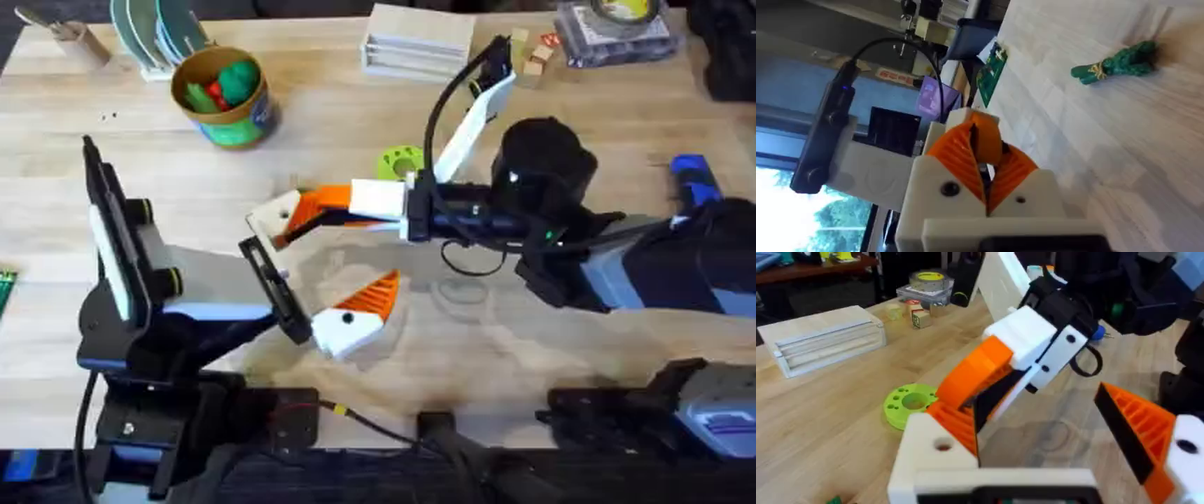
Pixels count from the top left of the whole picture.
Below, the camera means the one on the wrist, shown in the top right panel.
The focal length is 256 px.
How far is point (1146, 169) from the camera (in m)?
0.235
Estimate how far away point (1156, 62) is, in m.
0.252
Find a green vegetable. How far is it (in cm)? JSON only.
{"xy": [1117, 63], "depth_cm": 26.7}
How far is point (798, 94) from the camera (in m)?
2.769
